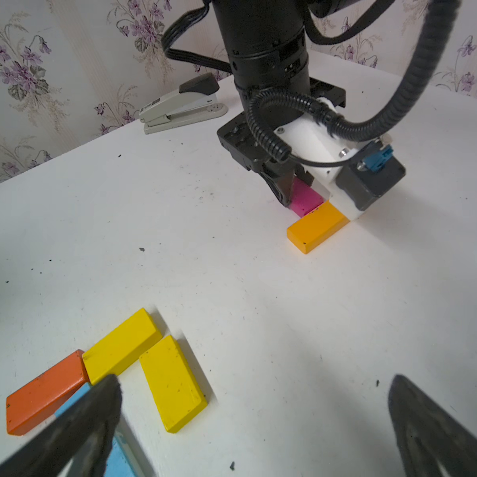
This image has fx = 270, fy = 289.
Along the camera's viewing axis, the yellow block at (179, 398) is 19.6 cm out.
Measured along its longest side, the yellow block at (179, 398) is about 6.0 cm.
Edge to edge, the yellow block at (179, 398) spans 3.2 cm.
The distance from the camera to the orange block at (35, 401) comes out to 21.1 cm.
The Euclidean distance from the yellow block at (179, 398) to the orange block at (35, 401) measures 11.9 cm.
